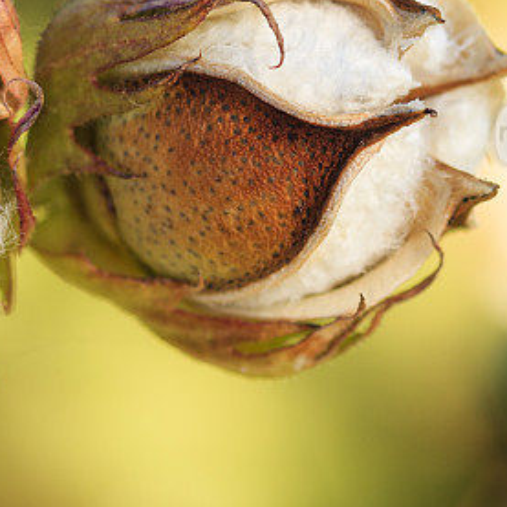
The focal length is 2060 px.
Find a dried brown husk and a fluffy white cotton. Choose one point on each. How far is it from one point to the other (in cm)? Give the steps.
Dried brown husk: pixel (229, 147), depth ≈ 18.0 cm
Fluffy white cotton: pixel (310, 55), depth ≈ 18.1 cm
Difference across the image ≈ 1.1 cm
Depth difference = 18.1 − 18.0 = 0.1 cm
Straight-line distance = √(difference across the image² + depth difference²) = √(1.1² + 0.1²) = 1.1 cm
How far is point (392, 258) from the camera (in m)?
0.19
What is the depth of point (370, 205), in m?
0.18
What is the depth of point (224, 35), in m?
0.18
